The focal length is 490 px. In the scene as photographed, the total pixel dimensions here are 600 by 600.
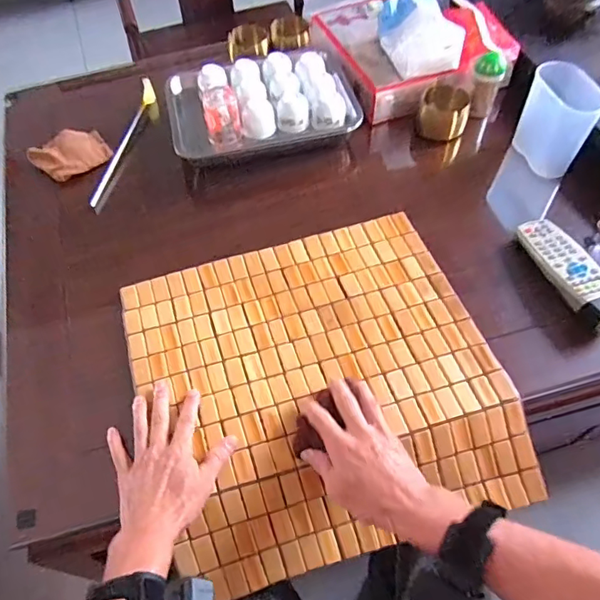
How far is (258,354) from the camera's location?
0.598 metres

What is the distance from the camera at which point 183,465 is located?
0.476 meters

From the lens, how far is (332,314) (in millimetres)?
628

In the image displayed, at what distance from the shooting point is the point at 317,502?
51.8 centimetres

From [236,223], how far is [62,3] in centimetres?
215.9

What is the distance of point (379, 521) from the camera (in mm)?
422

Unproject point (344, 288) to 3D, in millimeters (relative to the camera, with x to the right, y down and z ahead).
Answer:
(56, -12, 650)

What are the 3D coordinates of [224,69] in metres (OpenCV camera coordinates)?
(-0.131, -0.383, 0.873)

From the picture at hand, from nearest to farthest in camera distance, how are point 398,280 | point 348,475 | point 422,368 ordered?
1. point 348,475
2. point 422,368
3. point 398,280

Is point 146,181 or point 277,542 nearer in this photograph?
point 277,542

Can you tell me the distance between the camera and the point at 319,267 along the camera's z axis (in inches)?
26.48

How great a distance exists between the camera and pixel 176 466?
18.69 inches

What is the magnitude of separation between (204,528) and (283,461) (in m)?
0.111

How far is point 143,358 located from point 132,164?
0.407m

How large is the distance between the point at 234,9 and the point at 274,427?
1.565 metres

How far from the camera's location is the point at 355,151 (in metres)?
0.881

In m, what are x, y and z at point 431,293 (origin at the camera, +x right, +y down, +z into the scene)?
(0.165, -0.005, 0.641)

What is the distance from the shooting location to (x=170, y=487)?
45.8 cm

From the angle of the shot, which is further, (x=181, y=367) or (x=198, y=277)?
(x=198, y=277)

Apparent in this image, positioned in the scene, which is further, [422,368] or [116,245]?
[116,245]

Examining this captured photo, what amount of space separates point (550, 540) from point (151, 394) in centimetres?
41.9

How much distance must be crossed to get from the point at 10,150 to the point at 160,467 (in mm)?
683

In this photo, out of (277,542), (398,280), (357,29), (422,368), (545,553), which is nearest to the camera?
(545,553)
